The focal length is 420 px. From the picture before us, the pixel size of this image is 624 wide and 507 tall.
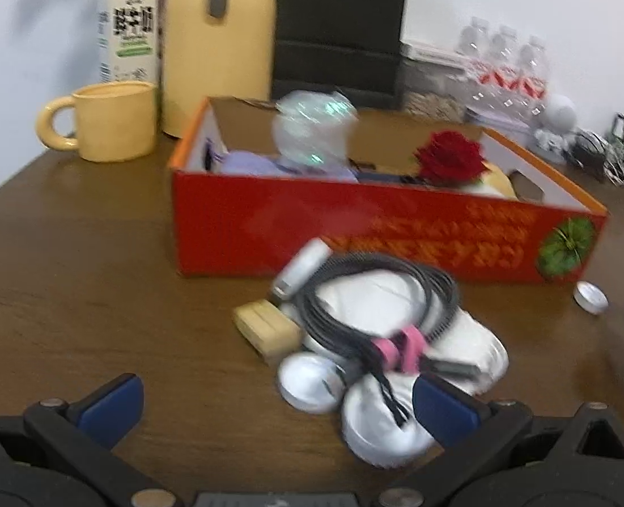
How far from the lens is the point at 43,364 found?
0.182 meters

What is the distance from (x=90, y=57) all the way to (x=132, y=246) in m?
0.587

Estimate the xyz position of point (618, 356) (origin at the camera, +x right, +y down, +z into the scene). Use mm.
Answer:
(227, 71, 245)

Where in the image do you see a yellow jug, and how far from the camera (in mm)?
[219,35], 432 mm

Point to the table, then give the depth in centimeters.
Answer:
[555, 356], 23.9 centimeters

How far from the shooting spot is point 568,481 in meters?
0.056

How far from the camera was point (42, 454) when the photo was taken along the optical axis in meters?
0.073

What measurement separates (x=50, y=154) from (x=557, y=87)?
2.964ft

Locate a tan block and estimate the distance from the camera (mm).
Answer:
[267,327], 212 mm

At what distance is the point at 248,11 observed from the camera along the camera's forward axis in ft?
1.412

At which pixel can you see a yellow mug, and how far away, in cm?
(110, 129), 40.5 cm

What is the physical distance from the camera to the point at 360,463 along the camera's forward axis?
16.6 centimetres

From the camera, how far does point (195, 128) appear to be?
0.304 metres

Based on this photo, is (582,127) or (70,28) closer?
(70,28)

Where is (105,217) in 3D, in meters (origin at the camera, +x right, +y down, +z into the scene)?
(-0.170, -0.031, 0.319)

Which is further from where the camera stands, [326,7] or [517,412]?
[326,7]

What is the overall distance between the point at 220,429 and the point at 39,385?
0.096 metres

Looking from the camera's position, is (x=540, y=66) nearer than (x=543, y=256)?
No

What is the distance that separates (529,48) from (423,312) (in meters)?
0.711

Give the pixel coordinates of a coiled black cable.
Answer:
(371, 302)

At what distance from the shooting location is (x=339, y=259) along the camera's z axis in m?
0.245

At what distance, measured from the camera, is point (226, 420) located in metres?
0.176

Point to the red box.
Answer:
[338,233]
